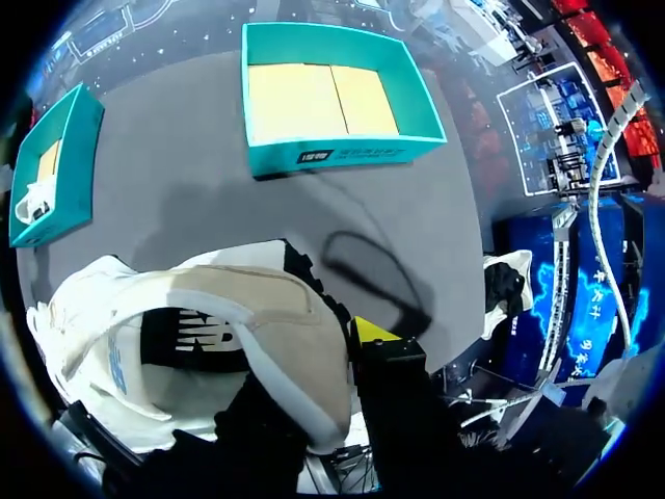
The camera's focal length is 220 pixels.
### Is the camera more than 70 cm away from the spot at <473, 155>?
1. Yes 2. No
1. Yes

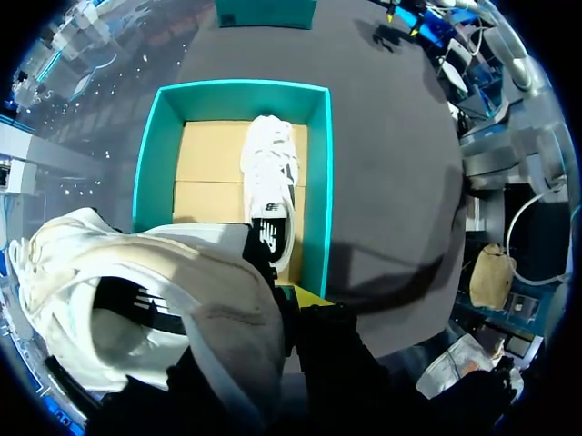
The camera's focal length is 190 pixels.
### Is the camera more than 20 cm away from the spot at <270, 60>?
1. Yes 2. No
1. Yes

